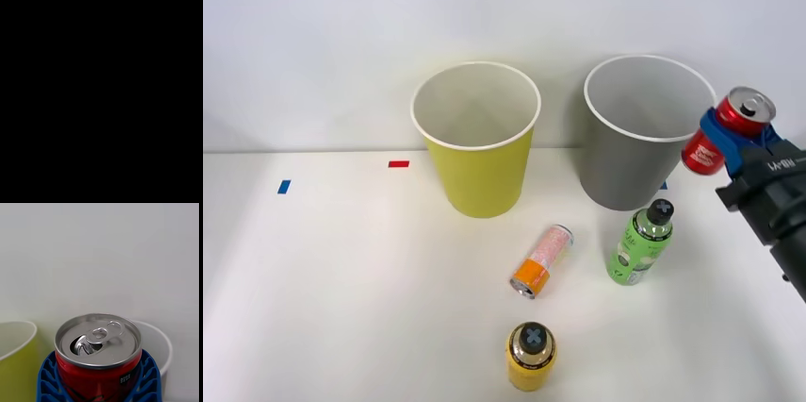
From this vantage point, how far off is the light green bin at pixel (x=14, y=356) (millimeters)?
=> approx. 319 millimeters
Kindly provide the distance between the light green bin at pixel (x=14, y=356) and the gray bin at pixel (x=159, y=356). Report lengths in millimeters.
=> approx. 280 millimeters
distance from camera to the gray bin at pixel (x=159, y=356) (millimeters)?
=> approx. 314 millimeters
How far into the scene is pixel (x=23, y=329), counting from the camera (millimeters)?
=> approx. 432 millimeters
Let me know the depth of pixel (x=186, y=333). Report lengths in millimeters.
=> approx. 358 millimeters
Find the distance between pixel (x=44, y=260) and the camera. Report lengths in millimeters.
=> approx. 386 millimeters
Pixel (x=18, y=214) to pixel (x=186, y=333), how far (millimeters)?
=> approx. 463 millimeters
